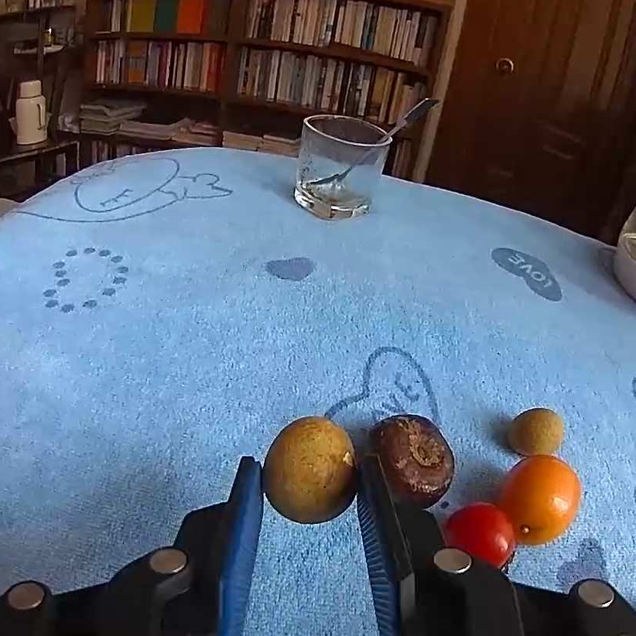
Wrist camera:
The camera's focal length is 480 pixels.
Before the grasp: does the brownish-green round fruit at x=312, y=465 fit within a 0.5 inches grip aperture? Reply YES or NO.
NO.
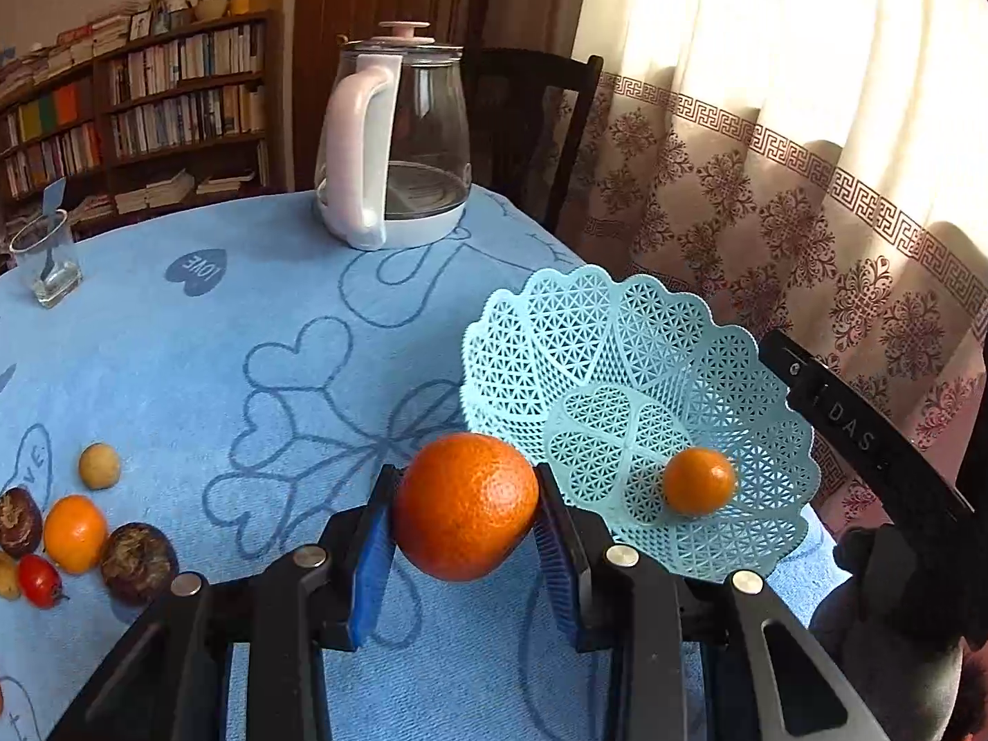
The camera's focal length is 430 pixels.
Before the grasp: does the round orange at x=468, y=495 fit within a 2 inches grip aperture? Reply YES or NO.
YES.
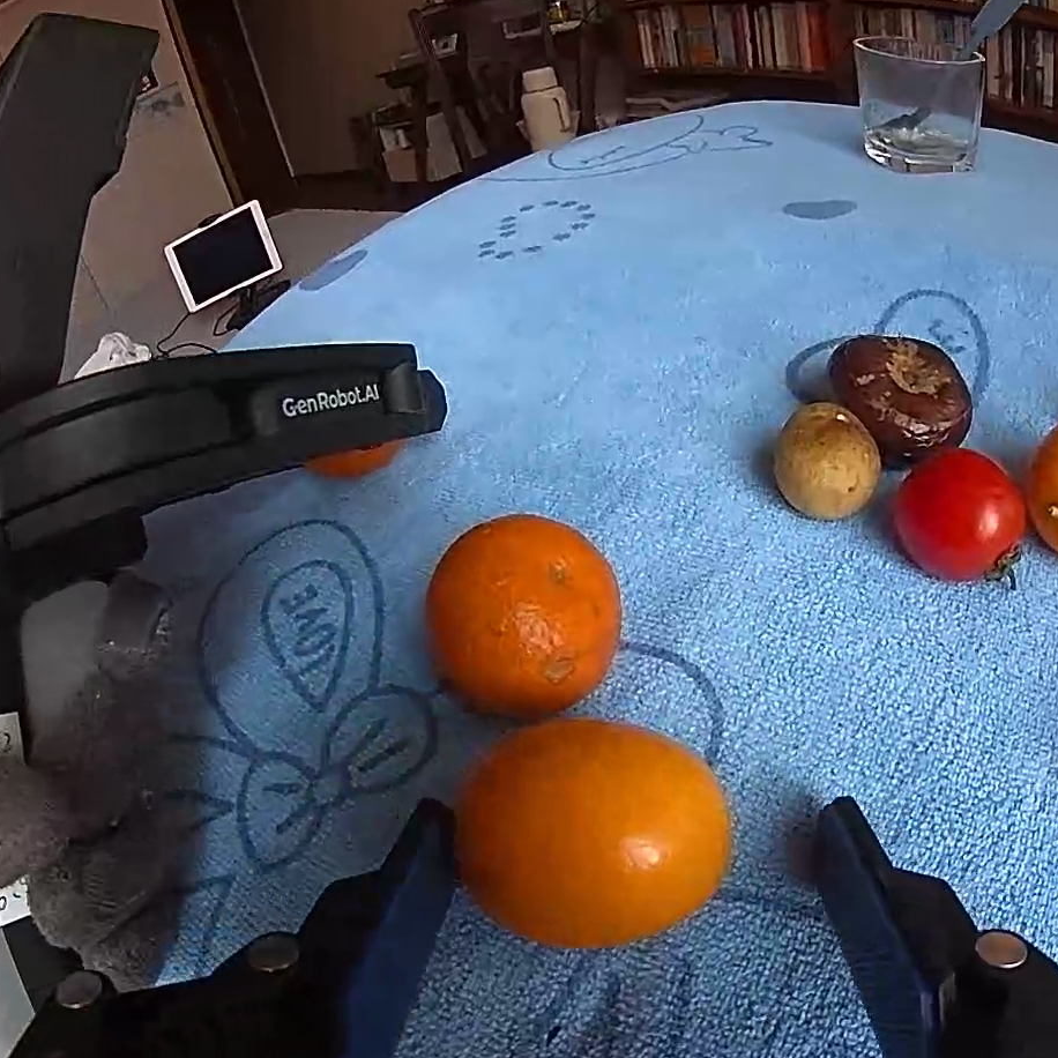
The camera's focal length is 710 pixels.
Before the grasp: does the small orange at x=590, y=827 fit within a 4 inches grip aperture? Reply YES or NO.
YES.
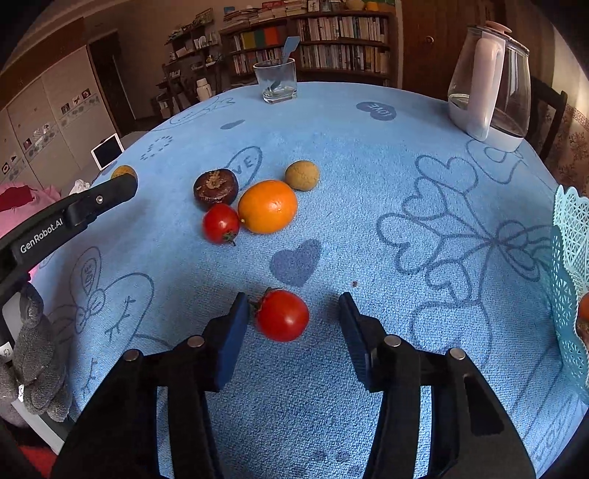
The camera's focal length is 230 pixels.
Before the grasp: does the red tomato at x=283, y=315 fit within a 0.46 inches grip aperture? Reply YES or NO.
NO.
